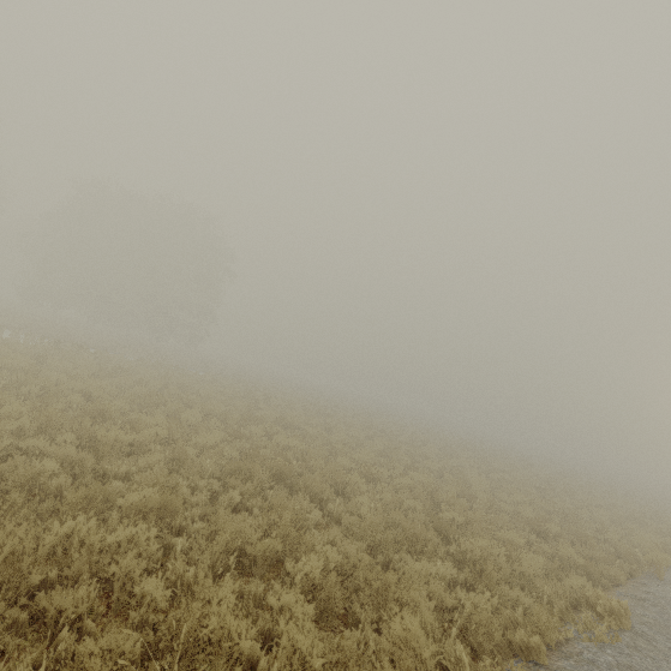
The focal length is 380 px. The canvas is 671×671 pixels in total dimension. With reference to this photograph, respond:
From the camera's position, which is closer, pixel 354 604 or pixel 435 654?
pixel 435 654

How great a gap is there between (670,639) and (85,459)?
9962 mm

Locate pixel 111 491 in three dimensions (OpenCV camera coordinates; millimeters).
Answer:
(-3562, 2462, 6092)

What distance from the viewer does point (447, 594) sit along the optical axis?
557 centimetres

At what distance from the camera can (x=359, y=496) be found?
9469 millimetres

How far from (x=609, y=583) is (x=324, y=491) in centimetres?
648

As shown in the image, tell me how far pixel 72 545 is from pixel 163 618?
1395 millimetres

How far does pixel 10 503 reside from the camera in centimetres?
429

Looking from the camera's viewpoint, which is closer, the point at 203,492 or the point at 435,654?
the point at 435,654

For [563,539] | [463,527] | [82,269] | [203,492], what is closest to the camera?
[203,492]

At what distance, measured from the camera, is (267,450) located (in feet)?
35.7

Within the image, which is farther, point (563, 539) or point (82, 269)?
point (82, 269)

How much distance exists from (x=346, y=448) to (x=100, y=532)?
36.7 ft

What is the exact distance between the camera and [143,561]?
4.39 metres

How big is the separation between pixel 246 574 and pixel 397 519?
12.4 ft

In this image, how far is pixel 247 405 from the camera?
16.7 m

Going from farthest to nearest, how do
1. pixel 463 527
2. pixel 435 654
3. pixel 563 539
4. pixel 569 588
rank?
pixel 563 539, pixel 463 527, pixel 569 588, pixel 435 654

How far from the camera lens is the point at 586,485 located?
28181mm

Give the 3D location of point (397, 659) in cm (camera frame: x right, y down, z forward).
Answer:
(64, 335, 415)

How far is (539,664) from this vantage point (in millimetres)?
4830
